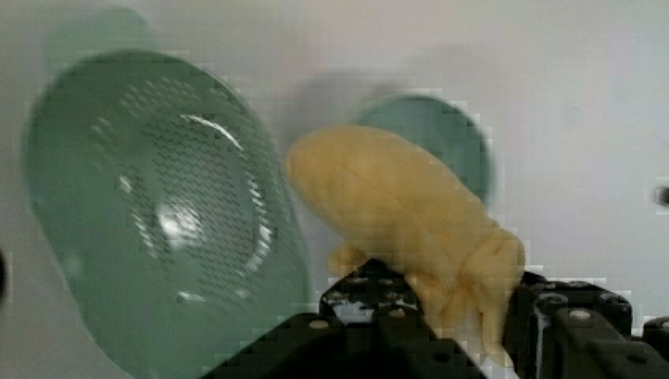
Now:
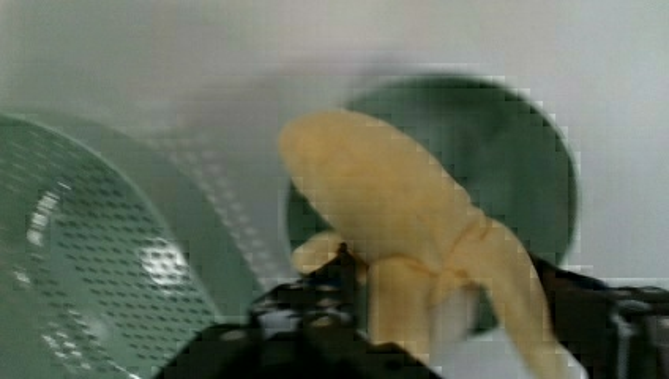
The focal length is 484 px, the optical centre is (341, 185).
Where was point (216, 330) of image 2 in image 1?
on the gripper
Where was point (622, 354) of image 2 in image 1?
on the gripper
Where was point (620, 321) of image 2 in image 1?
on the gripper
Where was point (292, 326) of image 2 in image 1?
on the gripper
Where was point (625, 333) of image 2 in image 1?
on the gripper
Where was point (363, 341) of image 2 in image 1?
on the gripper
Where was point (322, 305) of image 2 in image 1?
on the gripper
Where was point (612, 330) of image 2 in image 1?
on the gripper
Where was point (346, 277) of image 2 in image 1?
on the gripper
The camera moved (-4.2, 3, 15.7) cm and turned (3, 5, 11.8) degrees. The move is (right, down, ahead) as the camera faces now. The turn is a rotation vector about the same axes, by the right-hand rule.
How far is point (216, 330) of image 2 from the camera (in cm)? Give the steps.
Match in image 1: it moves with the camera, so can't triangulate
Estimated depth ≈ 10.3 cm
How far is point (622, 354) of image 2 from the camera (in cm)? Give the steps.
Match in image 1: it moves with the camera, so can't triangulate
Estimated depth ≈ 11.5 cm
